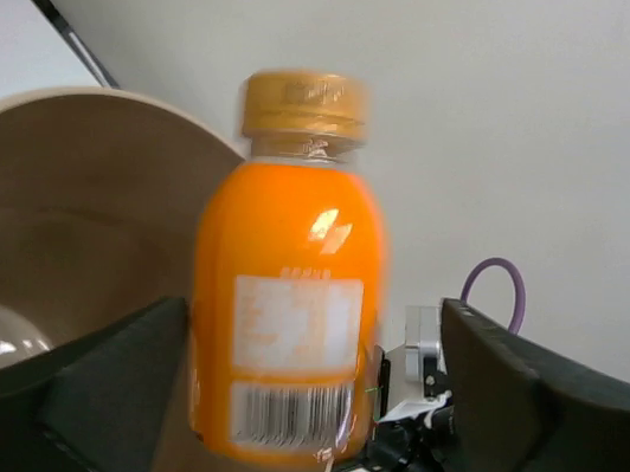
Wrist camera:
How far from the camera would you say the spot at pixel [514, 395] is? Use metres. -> 0.086 m.
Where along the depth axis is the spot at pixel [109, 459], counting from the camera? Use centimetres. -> 9.7 cm.
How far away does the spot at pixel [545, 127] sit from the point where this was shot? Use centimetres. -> 50.1 cm.
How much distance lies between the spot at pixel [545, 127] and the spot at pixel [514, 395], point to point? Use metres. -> 0.489 m.
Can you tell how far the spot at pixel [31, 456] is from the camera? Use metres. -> 0.073 m.
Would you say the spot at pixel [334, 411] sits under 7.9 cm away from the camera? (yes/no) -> No.
